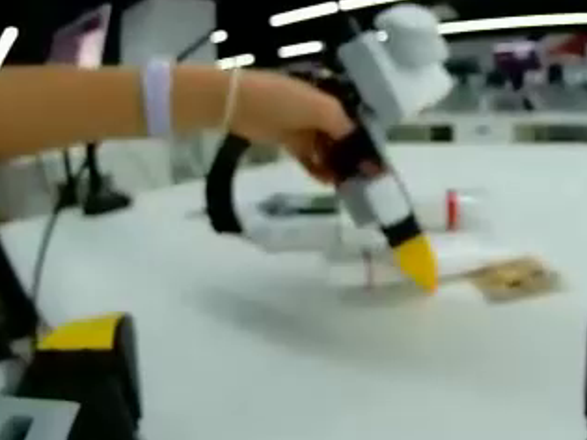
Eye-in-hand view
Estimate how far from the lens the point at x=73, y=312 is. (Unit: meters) The depth is 0.299 m.
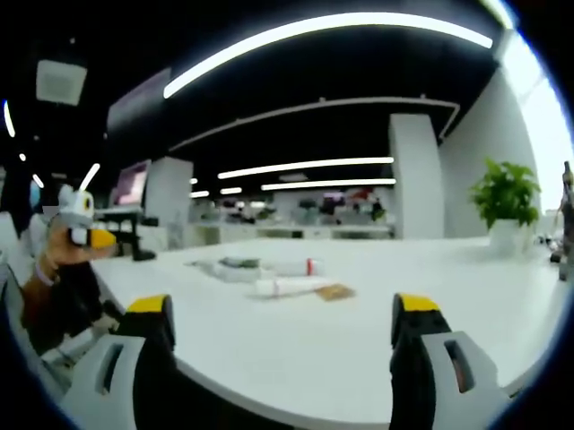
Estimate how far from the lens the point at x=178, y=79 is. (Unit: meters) The depth is 1.585 m.
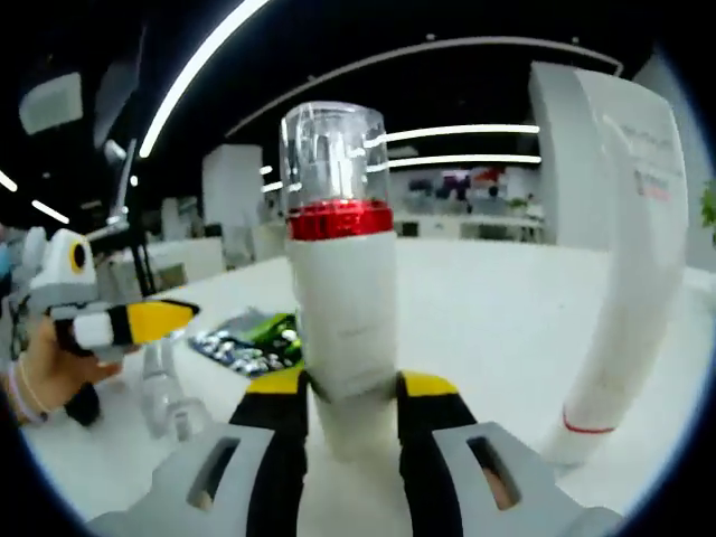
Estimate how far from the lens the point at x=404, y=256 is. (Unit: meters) The depth is 0.595 m.
